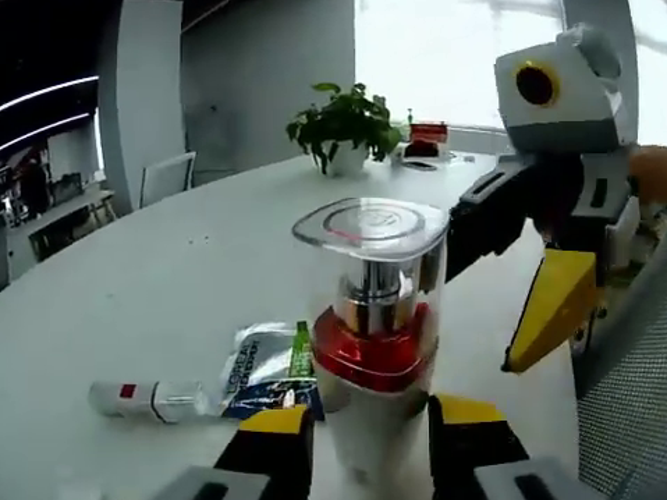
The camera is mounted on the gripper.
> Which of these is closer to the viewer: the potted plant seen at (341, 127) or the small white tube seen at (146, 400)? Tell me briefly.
The small white tube, I think.
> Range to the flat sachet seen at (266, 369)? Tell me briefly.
234mm or so.
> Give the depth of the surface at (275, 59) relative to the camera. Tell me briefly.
Looks like 2412mm.
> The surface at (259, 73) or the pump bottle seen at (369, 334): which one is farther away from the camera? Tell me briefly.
The surface at (259, 73), I'd say.
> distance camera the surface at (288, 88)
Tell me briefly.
2481mm from the camera.
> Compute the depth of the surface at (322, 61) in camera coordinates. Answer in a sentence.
The surface at (322, 61) sits about 2257mm away.
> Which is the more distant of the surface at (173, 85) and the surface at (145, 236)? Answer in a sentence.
I'd go with the surface at (173, 85).
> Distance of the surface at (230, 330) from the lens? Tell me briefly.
291mm.
